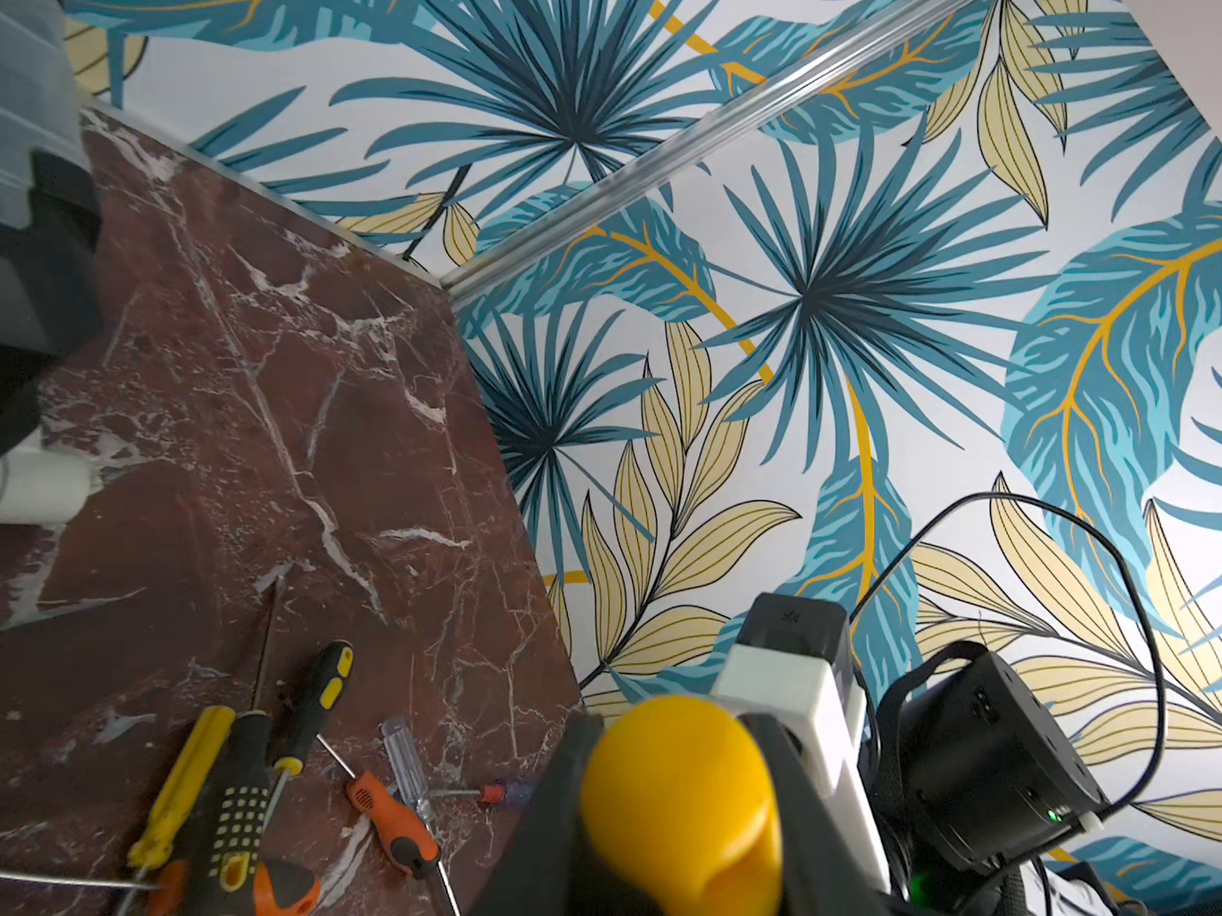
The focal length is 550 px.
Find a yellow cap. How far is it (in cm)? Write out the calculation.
Location: (680, 816)
Endpoints: (580, 806), (776, 806)
Size in the image = 776 − 580 = 196 px
True size ≈ 2.3 cm
Distance = focal length × true size ÷ size in the image = 550 × 2.3 ÷ 196 = 6.5 cm
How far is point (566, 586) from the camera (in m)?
0.781
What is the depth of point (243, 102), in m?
0.475
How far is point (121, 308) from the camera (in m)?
0.359
